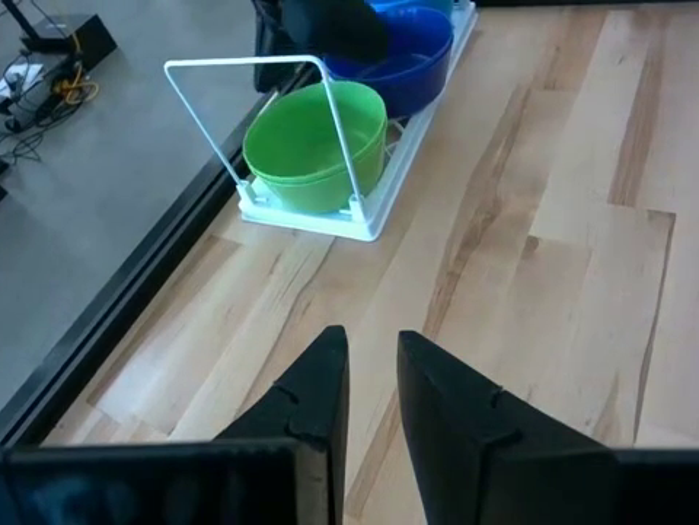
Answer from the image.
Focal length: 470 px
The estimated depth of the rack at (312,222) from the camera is 397 mm.
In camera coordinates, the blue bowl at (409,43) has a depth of 475 mm.
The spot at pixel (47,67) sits 2599 mm from the camera.
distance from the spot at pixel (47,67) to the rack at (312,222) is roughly 2970 mm
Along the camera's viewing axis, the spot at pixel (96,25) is 2799 mm out.
